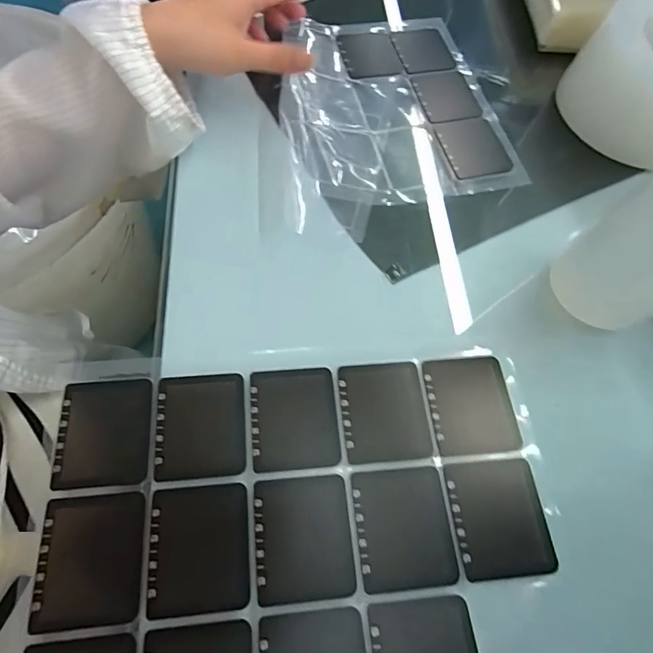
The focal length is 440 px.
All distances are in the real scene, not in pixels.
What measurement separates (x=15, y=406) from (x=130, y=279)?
0.47 m

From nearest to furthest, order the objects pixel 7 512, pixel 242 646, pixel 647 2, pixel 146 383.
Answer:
pixel 242 646 → pixel 146 383 → pixel 7 512 → pixel 647 2

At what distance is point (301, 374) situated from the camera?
0.883 ft

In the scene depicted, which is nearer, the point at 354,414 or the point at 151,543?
the point at 151,543

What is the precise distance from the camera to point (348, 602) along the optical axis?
0.23 metres

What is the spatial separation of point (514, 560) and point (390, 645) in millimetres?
77

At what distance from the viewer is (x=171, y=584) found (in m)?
0.23

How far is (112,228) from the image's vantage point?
2.023ft

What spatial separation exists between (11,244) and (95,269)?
0.22 m

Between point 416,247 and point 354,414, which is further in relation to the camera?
point 416,247

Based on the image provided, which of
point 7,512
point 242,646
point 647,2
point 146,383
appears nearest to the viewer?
point 242,646

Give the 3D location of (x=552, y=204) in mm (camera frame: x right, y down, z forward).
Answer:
(175, -98, 346)

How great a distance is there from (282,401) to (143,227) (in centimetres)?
60.2

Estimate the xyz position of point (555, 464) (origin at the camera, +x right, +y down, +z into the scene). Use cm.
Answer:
(18.6, 10.9, 39.0)

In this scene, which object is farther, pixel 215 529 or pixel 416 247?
pixel 416 247

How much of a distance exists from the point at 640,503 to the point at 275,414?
28.8 cm

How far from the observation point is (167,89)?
0.878ft

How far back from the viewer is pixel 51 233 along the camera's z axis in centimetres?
46.8

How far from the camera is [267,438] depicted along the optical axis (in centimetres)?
25.5

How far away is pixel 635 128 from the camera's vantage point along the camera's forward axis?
33.2 centimetres

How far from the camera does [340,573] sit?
0.784ft

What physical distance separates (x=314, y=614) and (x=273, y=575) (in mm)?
26

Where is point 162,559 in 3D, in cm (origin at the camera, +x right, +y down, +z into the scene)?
(-8.3, 11.4, 22.9)
